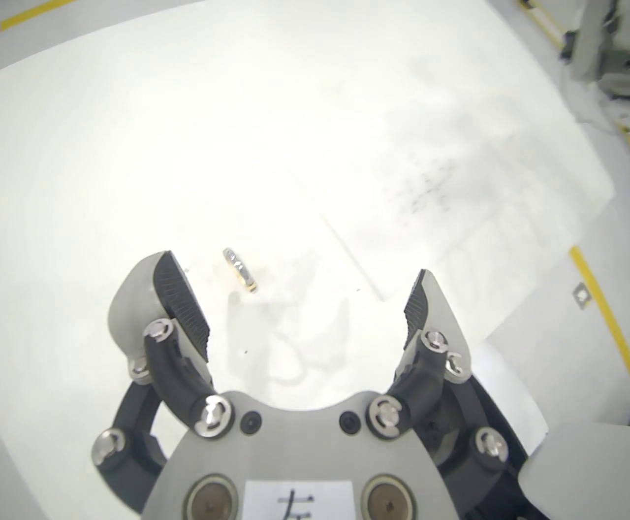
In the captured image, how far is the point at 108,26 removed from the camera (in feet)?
0.86

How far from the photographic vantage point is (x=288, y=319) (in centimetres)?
24.7

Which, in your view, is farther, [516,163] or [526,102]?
[526,102]

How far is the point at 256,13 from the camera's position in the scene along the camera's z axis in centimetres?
30.7

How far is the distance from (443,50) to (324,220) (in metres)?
0.39

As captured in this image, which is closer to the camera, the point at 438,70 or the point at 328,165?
the point at 328,165

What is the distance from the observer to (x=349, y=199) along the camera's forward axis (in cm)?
28.3

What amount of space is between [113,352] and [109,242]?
4.17 inches

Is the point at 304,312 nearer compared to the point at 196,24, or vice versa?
the point at 304,312

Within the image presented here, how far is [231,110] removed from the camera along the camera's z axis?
27.4cm

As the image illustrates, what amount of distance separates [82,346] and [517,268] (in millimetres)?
529

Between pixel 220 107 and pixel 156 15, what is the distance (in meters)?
0.17

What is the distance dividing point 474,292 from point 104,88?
0.51 meters

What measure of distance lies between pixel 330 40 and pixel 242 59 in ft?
0.45

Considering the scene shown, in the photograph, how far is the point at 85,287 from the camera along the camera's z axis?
213mm

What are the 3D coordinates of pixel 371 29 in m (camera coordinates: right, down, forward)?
(0.103, -0.361, 0.344)

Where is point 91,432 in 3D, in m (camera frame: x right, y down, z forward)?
(-0.195, 0.156, 0.195)

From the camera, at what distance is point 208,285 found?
0.777ft

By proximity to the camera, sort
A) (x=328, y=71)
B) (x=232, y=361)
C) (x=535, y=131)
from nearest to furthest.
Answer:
(x=232, y=361) < (x=328, y=71) < (x=535, y=131)

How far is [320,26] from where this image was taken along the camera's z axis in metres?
0.33

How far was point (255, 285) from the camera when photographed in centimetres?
24.3

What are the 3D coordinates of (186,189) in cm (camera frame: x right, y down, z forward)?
(-12.7, -7.6, 24.8)

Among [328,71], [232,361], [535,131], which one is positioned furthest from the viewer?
[535,131]
